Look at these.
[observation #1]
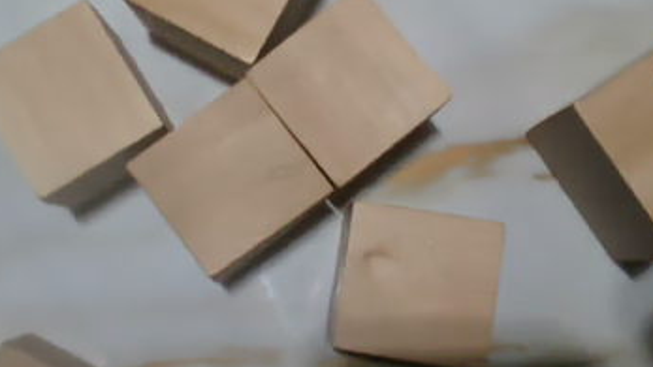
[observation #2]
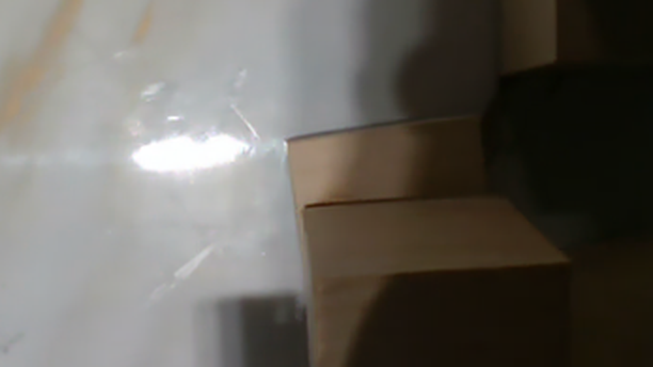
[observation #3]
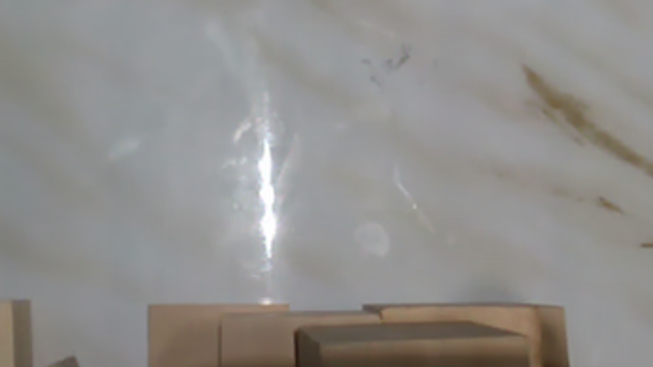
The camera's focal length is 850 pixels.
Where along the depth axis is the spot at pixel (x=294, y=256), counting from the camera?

Measured from the camera, the spot at pixel (x=294, y=256) is 34.9 centimeters away.

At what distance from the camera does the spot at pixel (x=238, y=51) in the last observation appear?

From the lens, the spot at pixel (x=238, y=51) in the last observation is about 35.7 centimeters away.

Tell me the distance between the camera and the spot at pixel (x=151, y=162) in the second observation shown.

The distance between the lens and the spot at pixel (x=151, y=162) in the second observation shown is 26.4 centimeters.

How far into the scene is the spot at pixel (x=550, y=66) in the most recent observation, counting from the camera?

The spot at pixel (x=550, y=66) in the most recent observation lies at roughly 37.1 centimeters from the camera.

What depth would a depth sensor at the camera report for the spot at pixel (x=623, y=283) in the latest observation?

From the lens, the spot at pixel (x=623, y=283) in the latest observation is about 36.3 centimeters away.

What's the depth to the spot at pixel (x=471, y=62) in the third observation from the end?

The spot at pixel (x=471, y=62) in the third observation from the end has a depth from the camera of 33.2 centimeters.

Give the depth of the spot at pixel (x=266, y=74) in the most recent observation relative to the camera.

In camera coordinates, the spot at pixel (x=266, y=74) in the most recent observation has a depth of 35.7 centimeters.

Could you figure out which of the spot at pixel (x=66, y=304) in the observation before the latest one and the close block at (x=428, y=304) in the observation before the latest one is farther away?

Checking the spot at pixel (x=66, y=304) in the observation before the latest one against the close block at (x=428, y=304) in the observation before the latest one, the farther from the camera turns out to be the spot at pixel (x=66, y=304) in the observation before the latest one.

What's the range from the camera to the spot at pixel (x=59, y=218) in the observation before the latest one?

The camera sees the spot at pixel (x=59, y=218) in the observation before the latest one at a depth of 26.3 centimeters.

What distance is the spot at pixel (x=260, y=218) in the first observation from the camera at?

From the lens, the spot at pixel (x=260, y=218) in the first observation is about 27.4 centimeters away.

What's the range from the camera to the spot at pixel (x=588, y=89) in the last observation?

Relative to the camera, the spot at pixel (x=588, y=89) in the last observation sits at a depth of 37.1 centimeters.

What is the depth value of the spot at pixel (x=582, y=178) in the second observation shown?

The distance between the lens and the spot at pixel (x=582, y=178) in the second observation shown is 27.3 centimeters.

